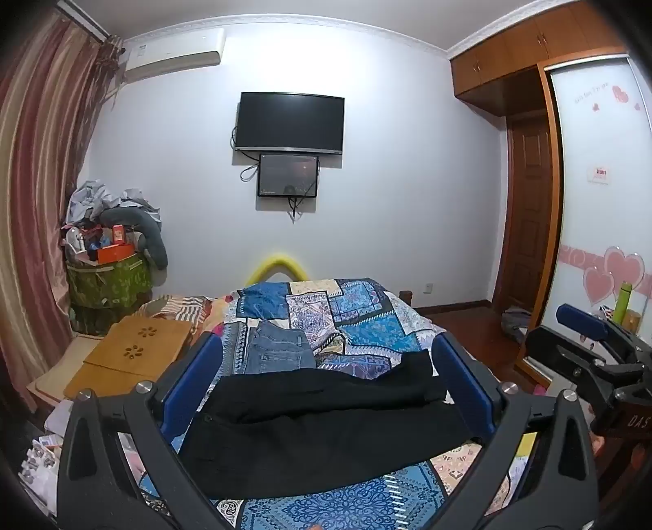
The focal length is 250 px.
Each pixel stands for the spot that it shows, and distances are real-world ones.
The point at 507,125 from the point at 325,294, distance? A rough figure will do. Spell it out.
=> Two hundred forty-eight centimetres.
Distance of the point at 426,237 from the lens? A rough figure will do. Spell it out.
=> One hundred ninety-seven centimetres.
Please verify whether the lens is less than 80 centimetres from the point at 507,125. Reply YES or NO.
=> NO.
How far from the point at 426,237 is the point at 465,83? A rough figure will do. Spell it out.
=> One hundred forty-seven centimetres.
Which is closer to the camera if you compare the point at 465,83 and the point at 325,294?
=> The point at 325,294.
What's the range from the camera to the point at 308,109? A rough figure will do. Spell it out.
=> One hundred forty-six centimetres.
